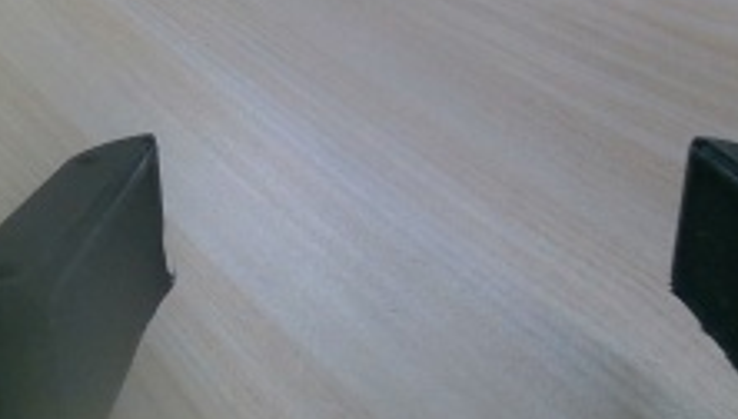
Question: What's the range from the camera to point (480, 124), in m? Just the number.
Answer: 0.169

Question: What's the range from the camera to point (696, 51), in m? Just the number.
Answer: 0.169

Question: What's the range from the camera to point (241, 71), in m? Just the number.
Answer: 0.189

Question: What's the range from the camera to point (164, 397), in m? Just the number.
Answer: 0.149

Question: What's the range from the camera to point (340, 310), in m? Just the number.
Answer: 0.153

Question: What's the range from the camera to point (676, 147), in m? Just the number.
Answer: 0.158

